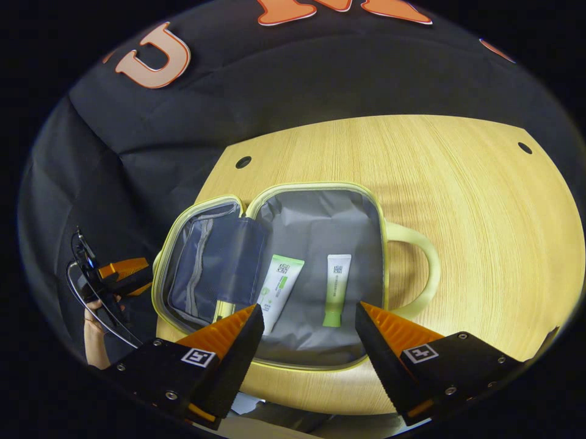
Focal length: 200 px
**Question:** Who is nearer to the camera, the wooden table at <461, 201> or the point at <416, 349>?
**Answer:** the point at <416, 349>

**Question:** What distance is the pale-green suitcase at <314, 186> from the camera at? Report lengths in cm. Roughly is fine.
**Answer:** approx. 32 cm

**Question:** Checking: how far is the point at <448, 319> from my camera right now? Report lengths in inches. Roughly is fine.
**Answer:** approx. 7 in

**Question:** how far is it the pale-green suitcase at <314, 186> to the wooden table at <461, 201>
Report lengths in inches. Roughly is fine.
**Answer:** approx. 11 in

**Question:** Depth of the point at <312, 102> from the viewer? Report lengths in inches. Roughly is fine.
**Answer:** approx. 19 in

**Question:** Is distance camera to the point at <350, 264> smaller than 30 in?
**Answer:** yes

